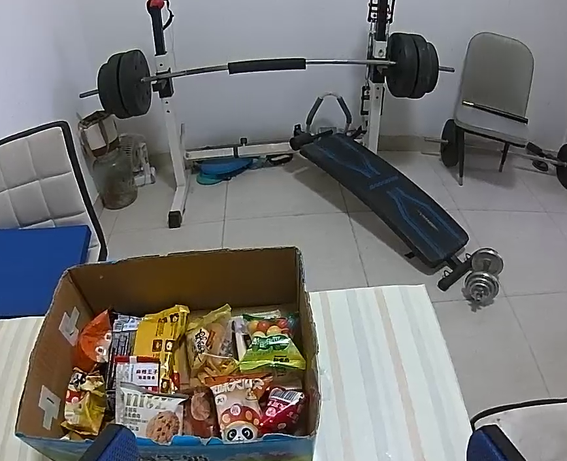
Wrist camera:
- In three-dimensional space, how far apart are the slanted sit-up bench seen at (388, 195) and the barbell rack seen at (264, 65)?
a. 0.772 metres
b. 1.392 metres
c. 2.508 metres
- a.
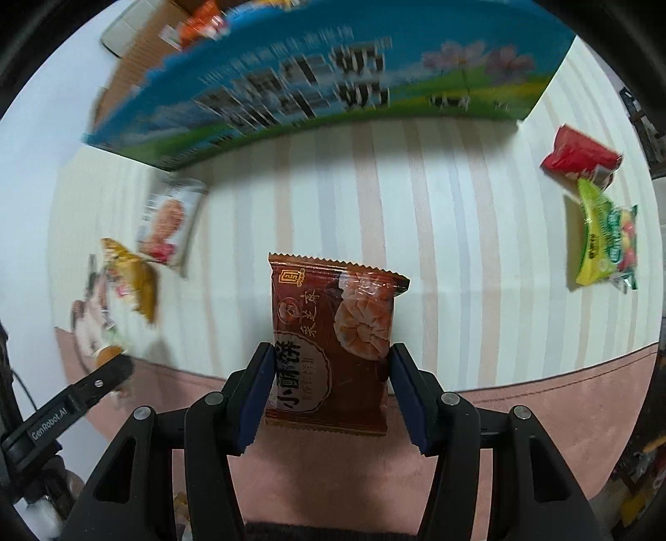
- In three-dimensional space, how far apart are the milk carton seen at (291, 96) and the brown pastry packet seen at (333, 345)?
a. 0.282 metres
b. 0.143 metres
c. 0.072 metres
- b.
